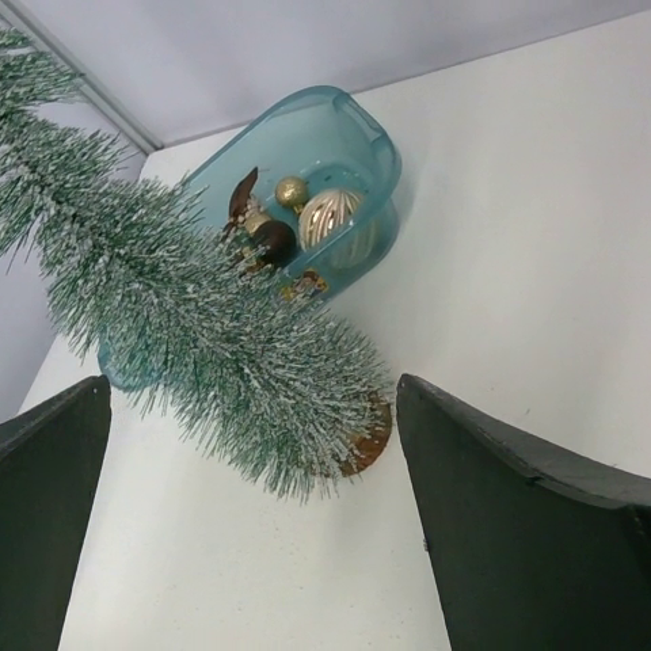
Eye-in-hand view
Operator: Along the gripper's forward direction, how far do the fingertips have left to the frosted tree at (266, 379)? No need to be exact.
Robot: roughly 10 cm
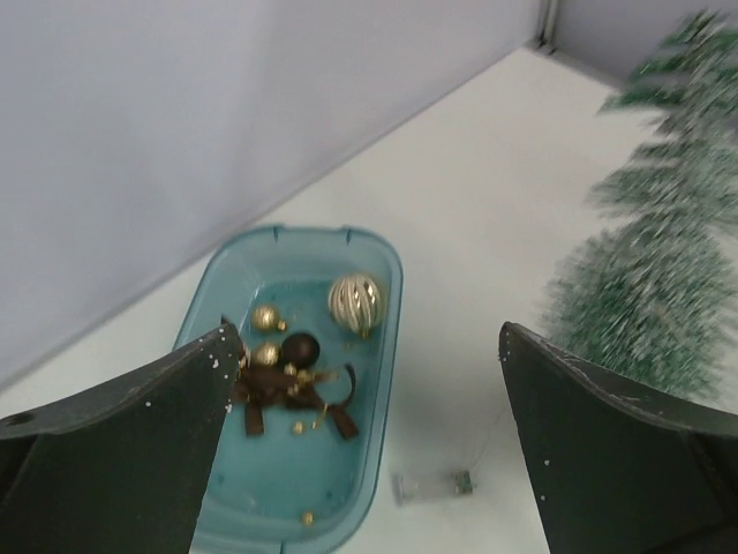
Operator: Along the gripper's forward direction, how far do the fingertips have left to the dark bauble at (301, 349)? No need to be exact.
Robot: roughly 20 cm
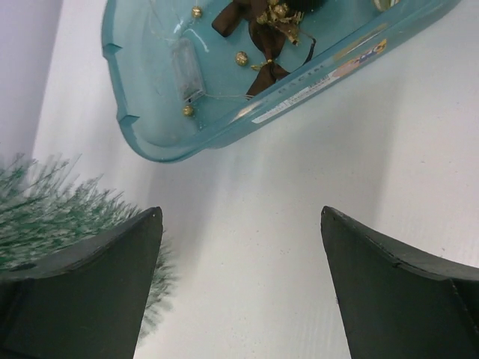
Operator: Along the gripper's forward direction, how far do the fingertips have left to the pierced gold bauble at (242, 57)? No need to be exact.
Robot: roughly 23 cm
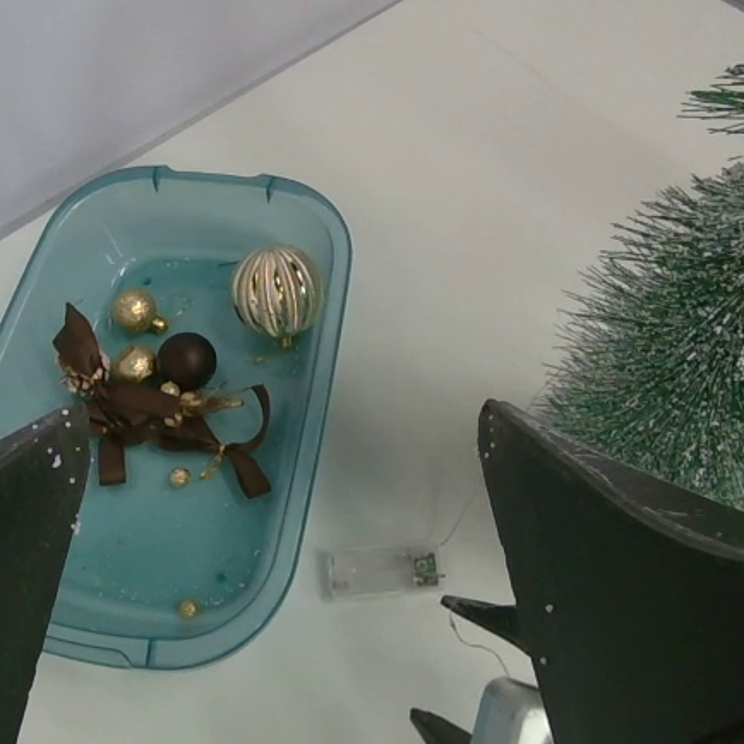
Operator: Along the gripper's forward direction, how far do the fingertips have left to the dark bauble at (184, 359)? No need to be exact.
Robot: roughly 24 cm
